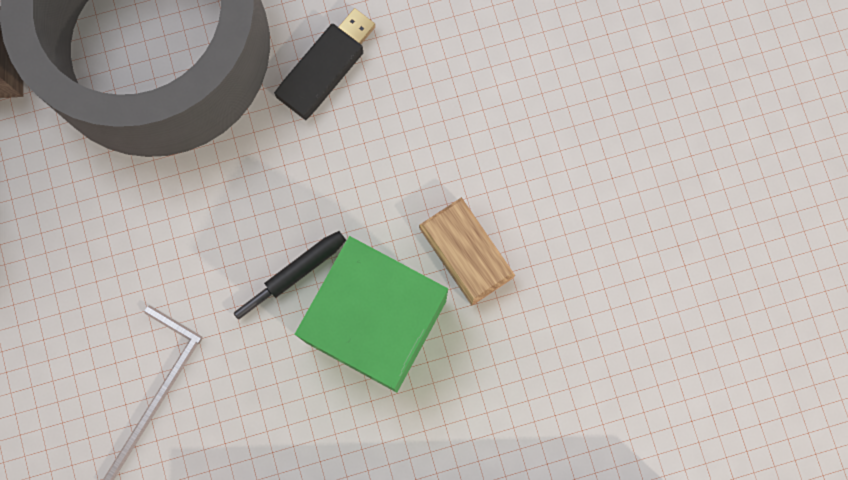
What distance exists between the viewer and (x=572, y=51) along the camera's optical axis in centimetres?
48.5

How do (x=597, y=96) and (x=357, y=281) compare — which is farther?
(x=597, y=96)

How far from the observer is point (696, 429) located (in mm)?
456

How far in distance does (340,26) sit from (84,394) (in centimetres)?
19.3

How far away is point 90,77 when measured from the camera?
1.584 feet

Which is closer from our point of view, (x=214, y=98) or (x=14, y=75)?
(x=214, y=98)

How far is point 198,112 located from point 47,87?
60 millimetres

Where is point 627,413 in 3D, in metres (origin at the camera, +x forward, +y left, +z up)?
(0.457, -0.086, -0.073)

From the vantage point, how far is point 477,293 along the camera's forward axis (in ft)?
1.49

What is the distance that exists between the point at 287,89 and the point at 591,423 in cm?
19.3

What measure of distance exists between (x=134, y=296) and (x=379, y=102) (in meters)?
0.14

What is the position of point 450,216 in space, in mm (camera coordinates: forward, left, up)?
(459, -11, 10)

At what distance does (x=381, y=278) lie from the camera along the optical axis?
423 millimetres

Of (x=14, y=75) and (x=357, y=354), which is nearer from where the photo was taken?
(x=357, y=354)

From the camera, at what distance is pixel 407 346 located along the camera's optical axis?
0.42 m

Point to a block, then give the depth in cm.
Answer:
(372, 314), 42.0 cm

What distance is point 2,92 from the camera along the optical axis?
1.554 feet

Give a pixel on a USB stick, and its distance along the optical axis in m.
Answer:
[325, 64], 0.474 m

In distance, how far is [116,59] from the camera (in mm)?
484
